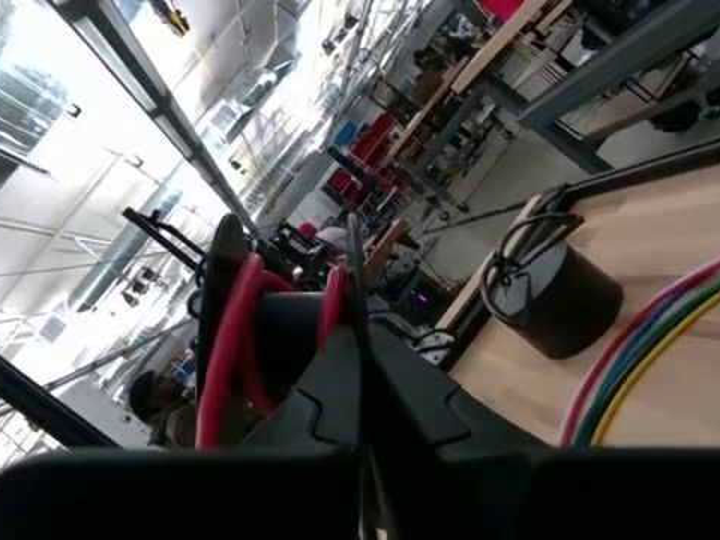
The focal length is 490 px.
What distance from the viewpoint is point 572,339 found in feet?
1.628

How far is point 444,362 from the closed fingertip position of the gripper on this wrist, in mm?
652

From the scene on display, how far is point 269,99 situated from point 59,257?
278.3cm

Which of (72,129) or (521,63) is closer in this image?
(521,63)

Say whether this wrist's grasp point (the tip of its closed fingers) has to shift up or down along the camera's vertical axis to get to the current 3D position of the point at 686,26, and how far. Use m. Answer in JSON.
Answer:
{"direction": "up", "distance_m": 0.657}

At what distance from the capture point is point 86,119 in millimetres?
3461

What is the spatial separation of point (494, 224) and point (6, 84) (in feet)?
10.902

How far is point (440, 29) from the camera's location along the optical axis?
5.370m

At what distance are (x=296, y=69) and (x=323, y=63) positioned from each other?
1.071 feet

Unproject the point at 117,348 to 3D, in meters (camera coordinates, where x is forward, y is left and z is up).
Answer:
(5.066, 2.634, -0.858)

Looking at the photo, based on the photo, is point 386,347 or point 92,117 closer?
point 386,347

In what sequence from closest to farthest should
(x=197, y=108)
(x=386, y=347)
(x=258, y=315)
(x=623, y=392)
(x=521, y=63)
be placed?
(x=386, y=347) → (x=258, y=315) → (x=623, y=392) → (x=521, y=63) → (x=197, y=108)

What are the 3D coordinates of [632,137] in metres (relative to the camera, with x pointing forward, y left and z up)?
(2.834, -1.499, 0.736)

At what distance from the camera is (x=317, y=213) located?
5314mm

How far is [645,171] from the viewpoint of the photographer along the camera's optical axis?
2.021 feet

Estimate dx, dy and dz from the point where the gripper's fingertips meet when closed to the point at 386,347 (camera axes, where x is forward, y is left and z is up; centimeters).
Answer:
(-1.5, -0.5, 0.3)

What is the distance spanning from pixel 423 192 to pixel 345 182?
33.46 inches

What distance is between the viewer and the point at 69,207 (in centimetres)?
401.8

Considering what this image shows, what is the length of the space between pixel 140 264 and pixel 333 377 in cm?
577.0

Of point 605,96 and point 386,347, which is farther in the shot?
point 605,96

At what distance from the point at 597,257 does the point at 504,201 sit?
370.5 cm

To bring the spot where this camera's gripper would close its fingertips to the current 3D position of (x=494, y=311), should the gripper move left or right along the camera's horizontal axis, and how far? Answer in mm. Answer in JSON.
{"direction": "right", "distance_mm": 131}

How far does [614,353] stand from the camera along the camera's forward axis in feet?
1.501

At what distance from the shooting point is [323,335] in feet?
0.367

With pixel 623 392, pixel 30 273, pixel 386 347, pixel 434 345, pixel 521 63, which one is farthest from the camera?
pixel 30 273

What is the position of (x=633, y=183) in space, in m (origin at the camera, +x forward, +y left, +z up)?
(0.643, -0.341, 0.108)

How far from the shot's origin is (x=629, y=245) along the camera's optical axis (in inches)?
22.07
